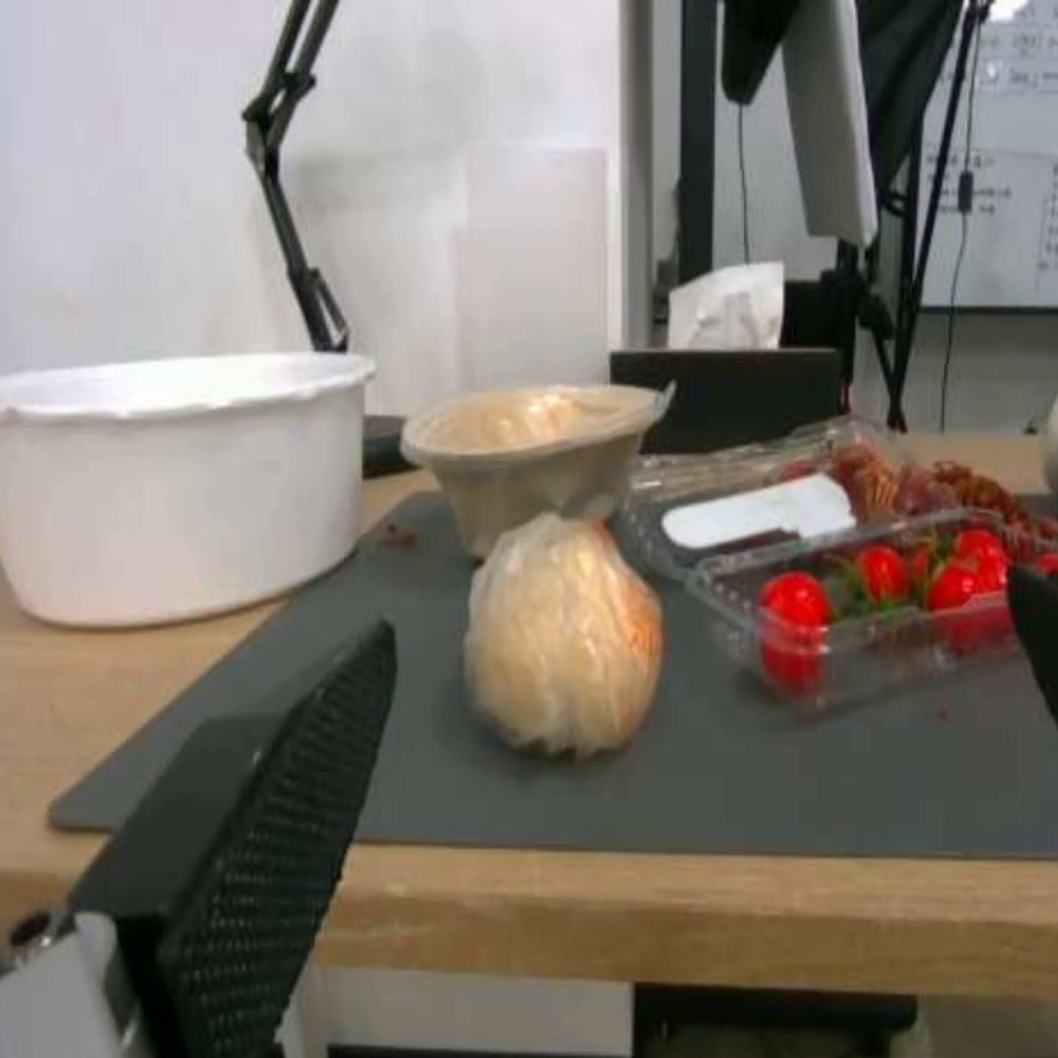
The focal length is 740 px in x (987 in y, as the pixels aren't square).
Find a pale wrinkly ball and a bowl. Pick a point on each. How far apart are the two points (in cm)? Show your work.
Pale wrinkly ball: pixel (561, 649), depth: about 26.1 cm
Bowl: pixel (152, 490), depth: about 36.2 cm
Offset in the image plane: about 21.8 cm
Depth offset = 36.2 - 26.1 = 10.1 cm
Total distance = sqrt(offset in the image plane^2 + depth offset^2) = sqrt(21.8^2 + 10.1^2) = 24.0 cm
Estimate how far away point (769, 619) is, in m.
0.297
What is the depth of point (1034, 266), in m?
2.433
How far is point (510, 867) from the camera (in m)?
0.229
